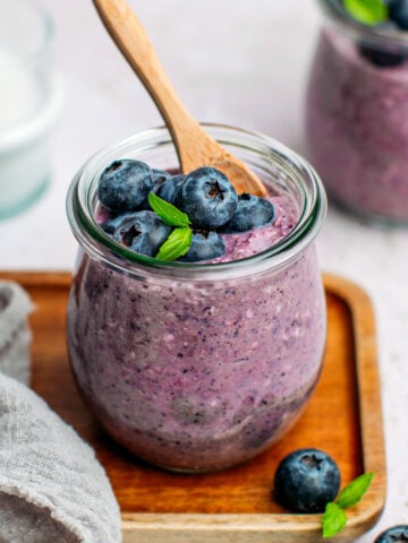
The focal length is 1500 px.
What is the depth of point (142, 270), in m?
0.385
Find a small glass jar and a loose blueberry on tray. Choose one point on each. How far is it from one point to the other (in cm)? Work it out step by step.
Small glass jar: at (196, 322), depth ~ 39.0 cm
Loose blueberry on tray: at (306, 481), depth ~ 41.4 cm
Gap across the image ~ 5.4 cm
Depth gap = 41.4 - 39.0 = 2.4 cm
Total distance = sqrt(gap across the image**2 + depth gap**2) = sqrt(5.4**2 + 2.4**2) = 5.9 cm
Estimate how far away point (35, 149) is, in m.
0.569
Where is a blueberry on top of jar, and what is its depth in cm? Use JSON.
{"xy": [206, 198], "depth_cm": 38.9}
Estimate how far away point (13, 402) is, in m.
0.414
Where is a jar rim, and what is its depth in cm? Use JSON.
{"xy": [196, 270], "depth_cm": 38.0}
